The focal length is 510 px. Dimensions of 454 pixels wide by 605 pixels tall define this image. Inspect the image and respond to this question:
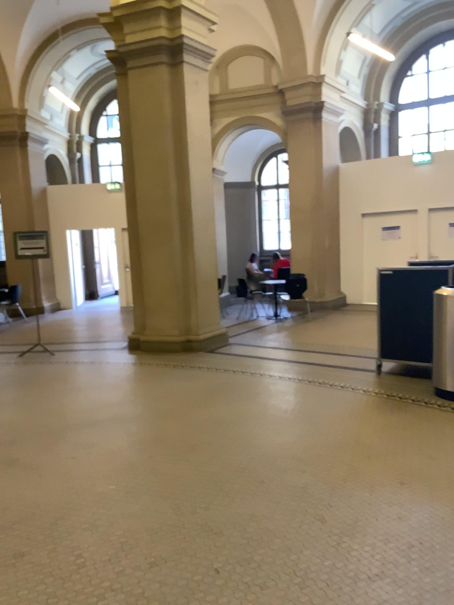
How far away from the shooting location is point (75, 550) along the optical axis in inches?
103

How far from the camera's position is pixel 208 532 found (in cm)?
272

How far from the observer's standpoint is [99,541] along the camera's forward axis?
2684 mm

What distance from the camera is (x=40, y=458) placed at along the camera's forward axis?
374 centimetres

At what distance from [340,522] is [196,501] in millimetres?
846

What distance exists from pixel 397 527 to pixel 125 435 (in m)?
2.23

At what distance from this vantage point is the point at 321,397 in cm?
486

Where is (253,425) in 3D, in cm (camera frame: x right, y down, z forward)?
(22, 108, 422)

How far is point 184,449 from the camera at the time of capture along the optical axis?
12.5 ft

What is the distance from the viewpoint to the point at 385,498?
2984mm

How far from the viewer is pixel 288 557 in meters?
2.48

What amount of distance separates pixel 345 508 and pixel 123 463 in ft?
5.16

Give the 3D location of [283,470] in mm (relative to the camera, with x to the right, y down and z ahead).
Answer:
(385, 1162, 3385)

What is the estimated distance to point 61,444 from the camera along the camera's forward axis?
3975 mm

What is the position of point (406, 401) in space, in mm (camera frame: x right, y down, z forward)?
(1636, 959, 4602)
